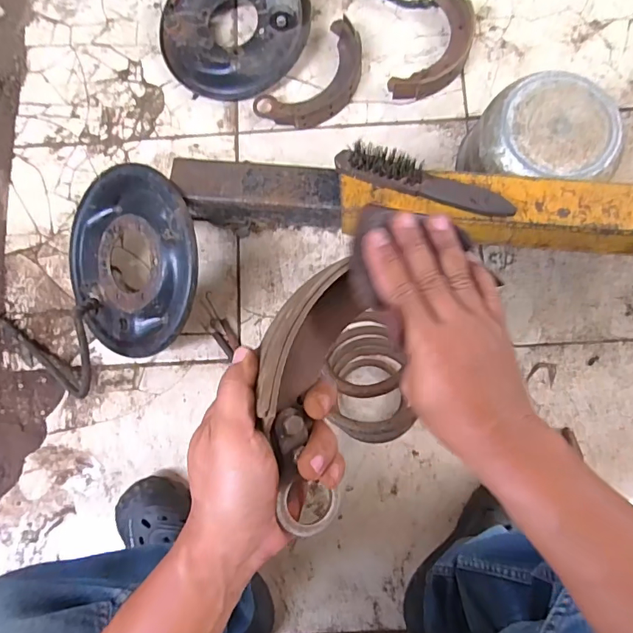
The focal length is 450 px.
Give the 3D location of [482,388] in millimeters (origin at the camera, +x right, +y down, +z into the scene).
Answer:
(102, 44, 273)

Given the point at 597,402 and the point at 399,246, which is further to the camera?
the point at 597,402

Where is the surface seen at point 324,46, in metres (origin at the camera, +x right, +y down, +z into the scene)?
(0.015, -0.482, 0.836)

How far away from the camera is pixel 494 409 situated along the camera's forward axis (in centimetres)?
27.3

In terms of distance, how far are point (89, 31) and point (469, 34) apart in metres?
0.687

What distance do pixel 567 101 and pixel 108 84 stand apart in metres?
0.770

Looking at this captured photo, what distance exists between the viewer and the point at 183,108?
2.731 ft

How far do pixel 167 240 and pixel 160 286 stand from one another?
66 millimetres

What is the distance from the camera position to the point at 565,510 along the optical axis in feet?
0.830

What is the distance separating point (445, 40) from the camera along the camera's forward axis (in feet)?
2.704

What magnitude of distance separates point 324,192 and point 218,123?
0.335 meters

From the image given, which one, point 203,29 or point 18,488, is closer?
point 18,488

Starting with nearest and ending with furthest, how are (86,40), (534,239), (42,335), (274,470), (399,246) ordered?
1. (274,470)
2. (399,246)
3. (534,239)
4. (42,335)
5. (86,40)

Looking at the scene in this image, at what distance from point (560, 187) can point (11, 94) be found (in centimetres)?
93.9

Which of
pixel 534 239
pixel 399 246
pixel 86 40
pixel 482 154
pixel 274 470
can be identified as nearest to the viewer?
pixel 274 470

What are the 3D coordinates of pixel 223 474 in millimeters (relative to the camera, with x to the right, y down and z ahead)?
(-49, 85, 241)

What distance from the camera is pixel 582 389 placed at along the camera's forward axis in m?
0.689

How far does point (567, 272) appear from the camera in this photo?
0.728 meters

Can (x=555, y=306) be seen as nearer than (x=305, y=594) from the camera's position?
No

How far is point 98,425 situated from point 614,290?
852 mm

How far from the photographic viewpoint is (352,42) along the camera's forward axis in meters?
0.797

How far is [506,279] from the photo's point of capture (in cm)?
73.5

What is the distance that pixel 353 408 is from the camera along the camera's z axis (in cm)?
69.6
